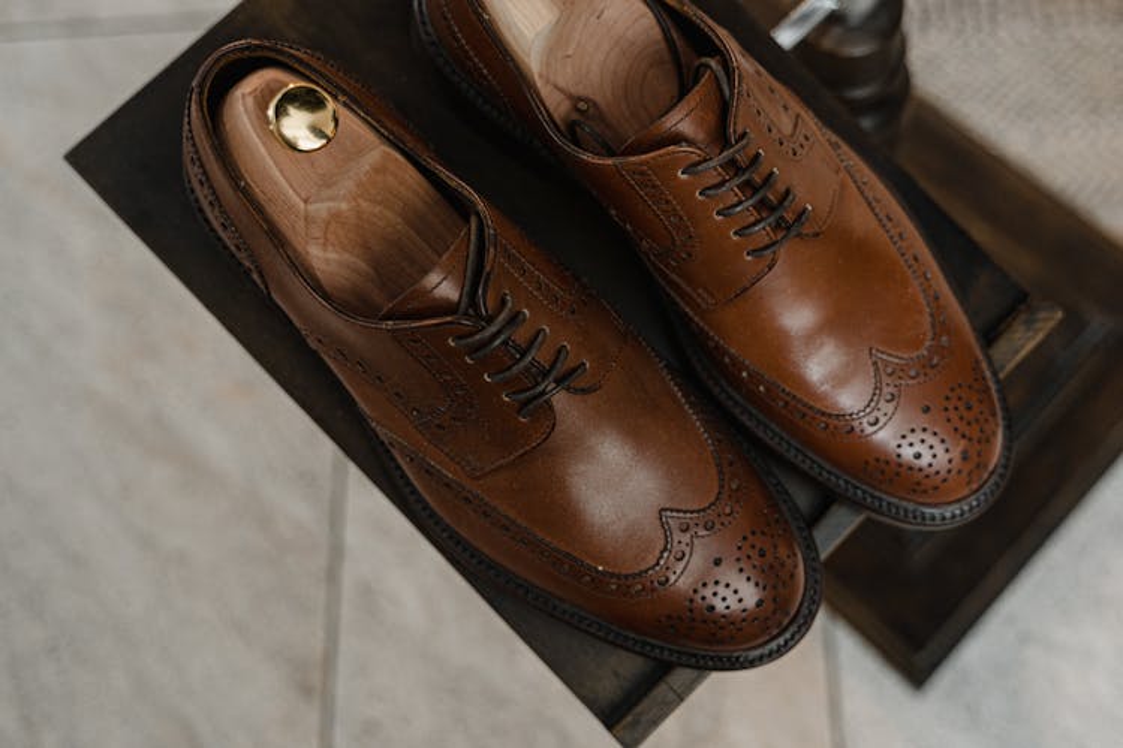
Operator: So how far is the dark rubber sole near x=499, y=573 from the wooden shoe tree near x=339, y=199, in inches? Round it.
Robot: 6
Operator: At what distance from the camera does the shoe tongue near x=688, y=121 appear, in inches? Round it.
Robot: 21
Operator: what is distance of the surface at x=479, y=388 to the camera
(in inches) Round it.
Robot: 21
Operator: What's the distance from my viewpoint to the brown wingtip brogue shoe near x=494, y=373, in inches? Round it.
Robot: 21
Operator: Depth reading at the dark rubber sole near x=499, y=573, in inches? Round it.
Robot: 23
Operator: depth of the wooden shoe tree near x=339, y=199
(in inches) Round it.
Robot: 22
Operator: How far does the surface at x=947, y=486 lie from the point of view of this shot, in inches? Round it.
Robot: 22
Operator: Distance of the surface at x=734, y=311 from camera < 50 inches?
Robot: Yes
